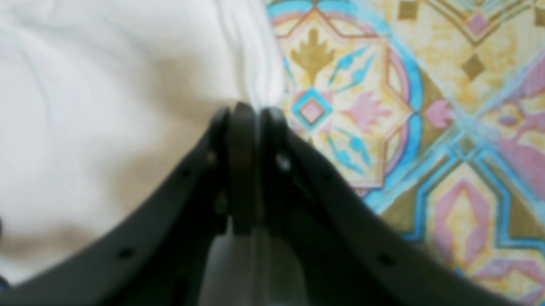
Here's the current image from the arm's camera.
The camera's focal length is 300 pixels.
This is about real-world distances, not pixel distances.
distance from point column 389, row 99 to point column 483, row 57? Answer in a sentence.

The direct distance between point column 389, row 99 and point column 483, row 57 works out to 1.6 inches.

Compute the depth of point column 389, row 99 in camera coordinates. Answer in a sentence.

Looking through the camera, point column 389, row 99 is about 4.8 inches away.

Quick one: depth of point column 363, row 242? Answer in a sentence.

Judging by eye, point column 363, row 242 is 2.4 inches from the camera.

Which of the two, point column 483, row 57 or point column 354, row 201, is further from the camera? Answer in a sentence.

Of point column 483, row 57 and point column 354, row 201, the one with the larger depth is point column 483, row 57.

How far does point column 354, row 201 sit from point column 344, row 149? Answer in a sentence.

The segment joining point column 344, row 149 and point column 354, row 201 has a length of 2.0 inches.

